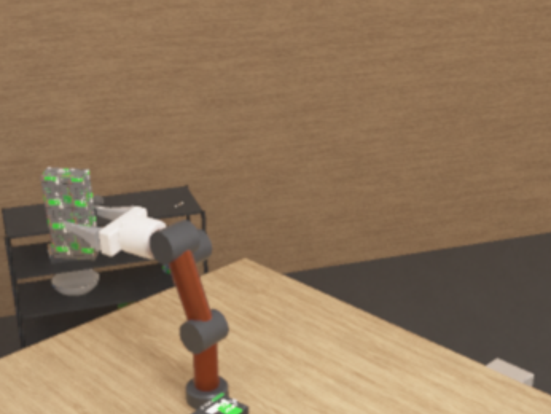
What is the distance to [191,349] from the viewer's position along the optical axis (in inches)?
60.07

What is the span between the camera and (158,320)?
6.166ft

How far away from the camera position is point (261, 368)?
1698 millimetres

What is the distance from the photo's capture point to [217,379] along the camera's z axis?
1.57m

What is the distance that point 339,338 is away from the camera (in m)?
1.80

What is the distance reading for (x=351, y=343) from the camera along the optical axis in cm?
178.6
